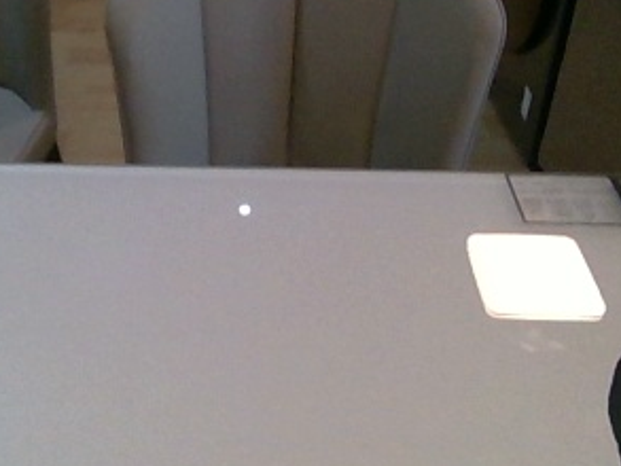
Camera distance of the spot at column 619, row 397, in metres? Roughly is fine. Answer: 0.11 m
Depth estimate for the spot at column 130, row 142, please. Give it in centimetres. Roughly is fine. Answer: 102 cm
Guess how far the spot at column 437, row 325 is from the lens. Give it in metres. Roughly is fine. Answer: 0.65 m
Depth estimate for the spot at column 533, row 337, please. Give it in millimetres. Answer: 647 mm
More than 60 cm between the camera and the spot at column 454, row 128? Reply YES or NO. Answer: YES
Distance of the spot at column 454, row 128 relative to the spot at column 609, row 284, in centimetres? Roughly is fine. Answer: 38 cm
